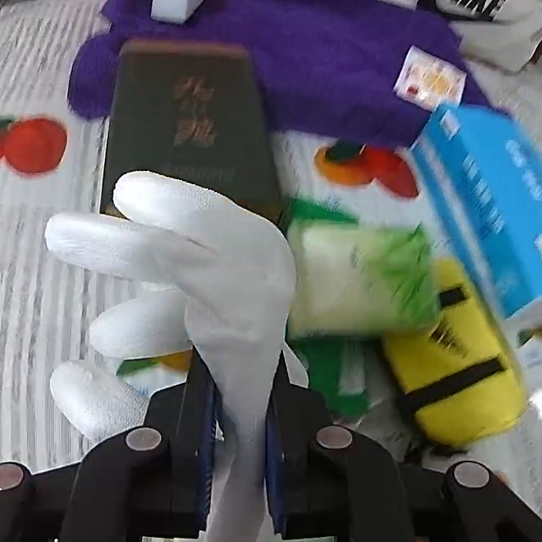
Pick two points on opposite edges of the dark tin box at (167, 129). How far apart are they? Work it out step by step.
Physical size: about 7.5 cm
Opposite edges: (108, 127), (269, 135)
Apparent size = sqrt((269 - 108)^2 + (135 - 127)^2) = 161 px
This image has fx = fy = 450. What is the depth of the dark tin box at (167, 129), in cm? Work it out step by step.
Distance from the camera = focal length * physical size / apparent size = 450 * 7.5 / 161 = 21.0 cm
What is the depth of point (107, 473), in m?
0.066
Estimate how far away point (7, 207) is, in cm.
22.7
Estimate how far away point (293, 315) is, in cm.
19.3
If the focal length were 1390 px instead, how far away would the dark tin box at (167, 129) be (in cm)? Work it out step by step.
Distance from the camera = focal length * physical size / apparent size = 1390 * 7.5 / 161 = 64.8 cm
